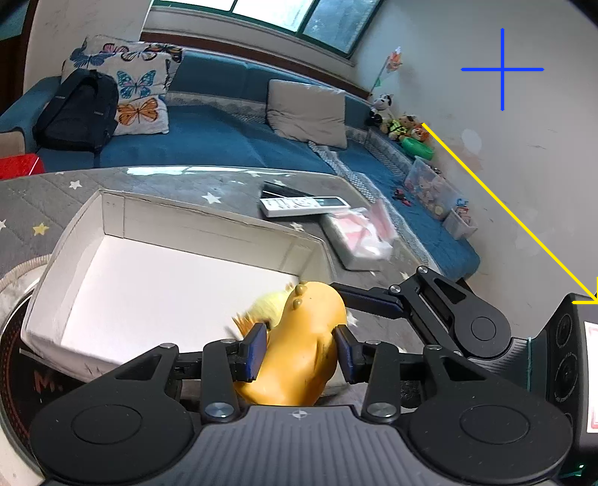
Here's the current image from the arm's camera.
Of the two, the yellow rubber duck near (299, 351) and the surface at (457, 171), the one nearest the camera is the yellow rubber duck near (299, 351).
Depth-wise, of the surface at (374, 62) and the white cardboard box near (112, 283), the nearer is the white cardboard box near (112, 283).
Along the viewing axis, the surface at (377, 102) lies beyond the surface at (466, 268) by 0.51 m.
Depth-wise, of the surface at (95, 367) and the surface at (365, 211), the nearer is the surface at (95, 367).
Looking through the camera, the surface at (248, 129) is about 1.44 m away.
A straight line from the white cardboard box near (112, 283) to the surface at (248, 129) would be 1.43 m long.
